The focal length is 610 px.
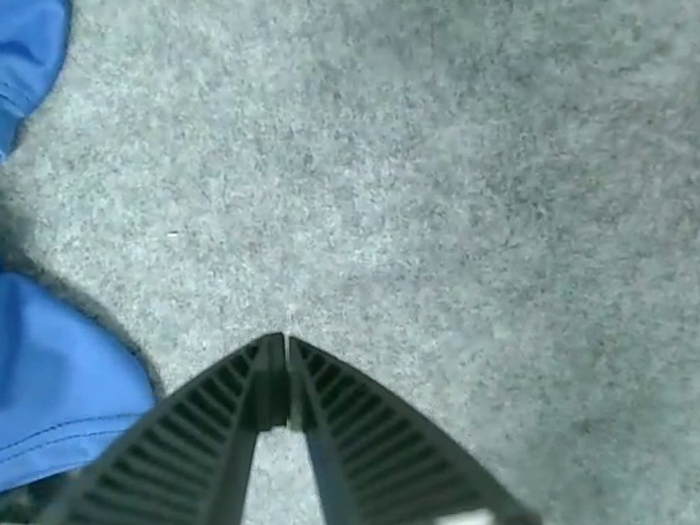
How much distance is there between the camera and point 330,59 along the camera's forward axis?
8.78 inches

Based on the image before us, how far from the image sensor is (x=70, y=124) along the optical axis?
22.8 cm

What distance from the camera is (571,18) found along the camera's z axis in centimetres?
22.0

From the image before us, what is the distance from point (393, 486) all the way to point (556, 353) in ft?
0.582

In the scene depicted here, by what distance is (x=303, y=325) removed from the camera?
24.4 cm

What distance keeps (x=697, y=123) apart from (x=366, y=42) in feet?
0.408

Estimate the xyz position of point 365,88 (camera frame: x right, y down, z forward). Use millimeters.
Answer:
(6, -65, 225)

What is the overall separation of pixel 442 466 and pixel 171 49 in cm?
19.0

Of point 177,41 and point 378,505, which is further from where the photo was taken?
point 177,41

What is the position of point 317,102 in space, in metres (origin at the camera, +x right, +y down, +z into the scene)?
(-0.012, -0.060, 0.226)

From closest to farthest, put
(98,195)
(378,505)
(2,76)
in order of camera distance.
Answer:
(378,505)
(2,76)
(98,195)

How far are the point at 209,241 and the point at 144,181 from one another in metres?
0.034

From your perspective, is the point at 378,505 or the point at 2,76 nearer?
the point at 378,505

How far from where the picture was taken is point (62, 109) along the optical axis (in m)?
0.227

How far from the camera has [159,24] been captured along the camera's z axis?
0.724 feet

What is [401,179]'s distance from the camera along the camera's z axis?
0.760 ft

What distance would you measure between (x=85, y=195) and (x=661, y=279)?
0.740ft

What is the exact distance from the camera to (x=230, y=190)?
0.232m

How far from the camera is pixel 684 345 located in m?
0.246

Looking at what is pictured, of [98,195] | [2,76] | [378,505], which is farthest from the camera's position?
[98,195]

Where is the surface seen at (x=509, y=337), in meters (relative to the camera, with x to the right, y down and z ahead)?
(0.063, 0.030, 0.245)
